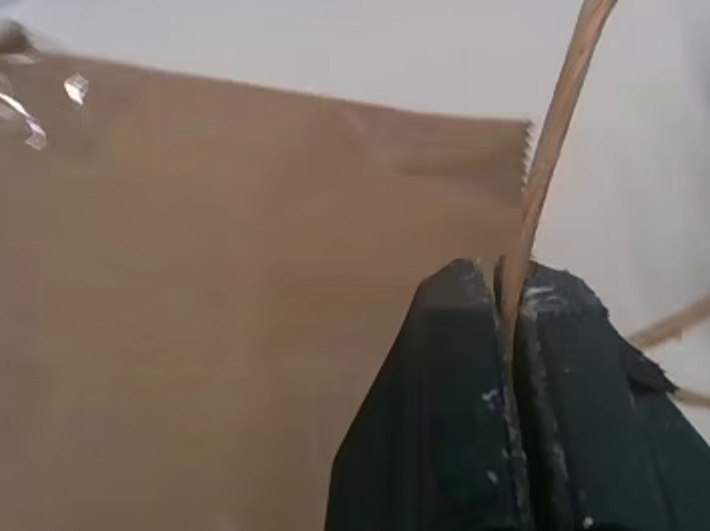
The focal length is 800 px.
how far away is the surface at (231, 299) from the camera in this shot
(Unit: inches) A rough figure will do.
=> ~10 inches
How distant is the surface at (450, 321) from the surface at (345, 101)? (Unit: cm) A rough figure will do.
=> ~26 centimetres
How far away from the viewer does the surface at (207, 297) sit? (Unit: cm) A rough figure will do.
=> ~27 centimetres
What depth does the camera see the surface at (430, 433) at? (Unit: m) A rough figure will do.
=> ~0.07 metres
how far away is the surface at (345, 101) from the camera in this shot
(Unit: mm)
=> ~329 millimetres
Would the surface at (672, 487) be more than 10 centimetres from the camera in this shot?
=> Nope
